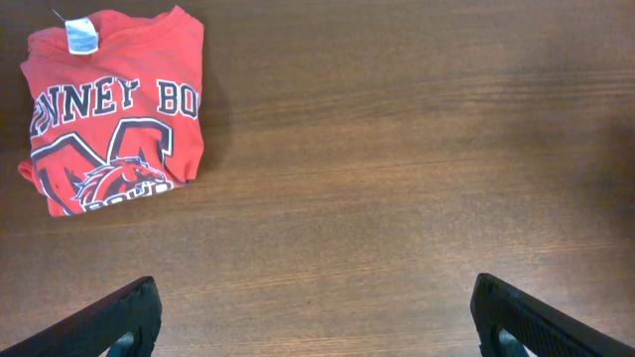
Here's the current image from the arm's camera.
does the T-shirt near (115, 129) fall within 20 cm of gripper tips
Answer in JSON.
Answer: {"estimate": false}
